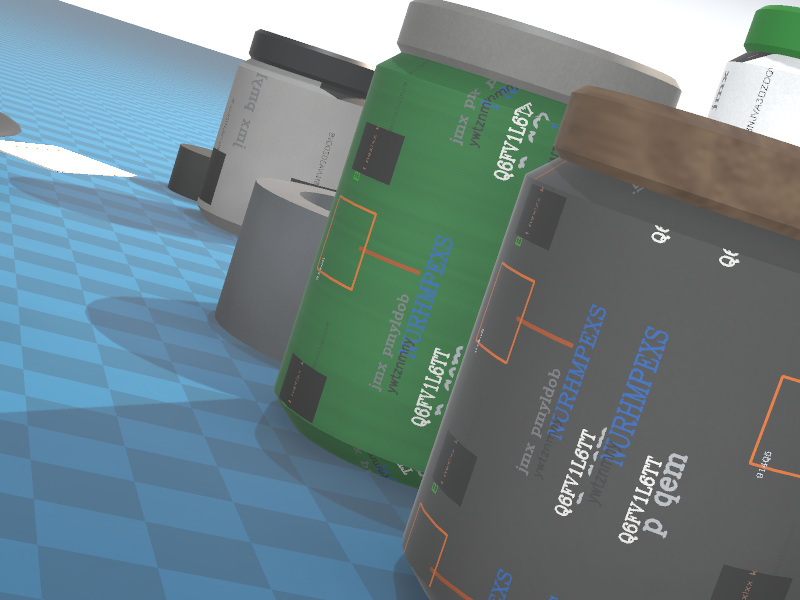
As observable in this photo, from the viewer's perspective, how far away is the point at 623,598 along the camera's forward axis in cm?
24.1

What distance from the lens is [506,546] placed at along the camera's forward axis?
0.250 m

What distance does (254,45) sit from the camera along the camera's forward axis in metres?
0.675

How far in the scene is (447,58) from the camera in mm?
337

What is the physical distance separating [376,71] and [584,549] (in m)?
0.160

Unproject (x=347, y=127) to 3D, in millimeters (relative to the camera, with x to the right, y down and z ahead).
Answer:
(-25, -83, 665)

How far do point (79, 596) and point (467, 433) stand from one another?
7.8cm

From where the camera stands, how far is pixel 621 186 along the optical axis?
0.246m

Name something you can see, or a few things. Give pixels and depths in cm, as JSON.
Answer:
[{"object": "card", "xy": [59, 159], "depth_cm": 72.9}]

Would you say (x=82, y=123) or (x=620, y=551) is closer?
(x=620, y=551)

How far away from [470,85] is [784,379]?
0.413 ft

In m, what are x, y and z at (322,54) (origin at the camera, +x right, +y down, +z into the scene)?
(-0.037, -0.116, 0.655)

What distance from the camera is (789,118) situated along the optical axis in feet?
1.346

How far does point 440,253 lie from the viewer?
0.333 m

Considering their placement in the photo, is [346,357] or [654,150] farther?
[346,357]

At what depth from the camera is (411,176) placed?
33.6cm

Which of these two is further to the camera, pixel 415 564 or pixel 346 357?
pixel 346 357

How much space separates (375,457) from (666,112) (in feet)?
0.438
